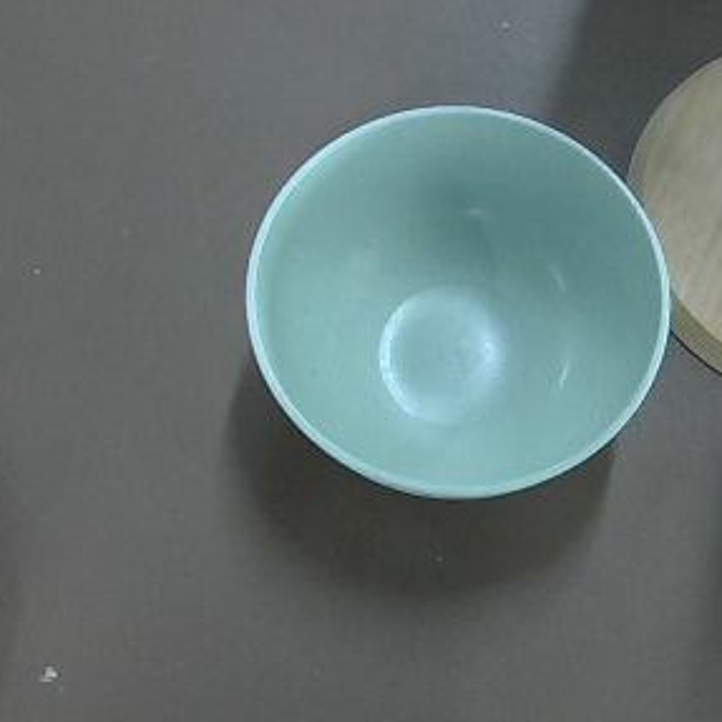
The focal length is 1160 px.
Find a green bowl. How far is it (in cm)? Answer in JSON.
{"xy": [456, 272], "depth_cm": 41.8}
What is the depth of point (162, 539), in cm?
39.9
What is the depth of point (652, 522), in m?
0.408
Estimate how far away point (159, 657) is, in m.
0.388
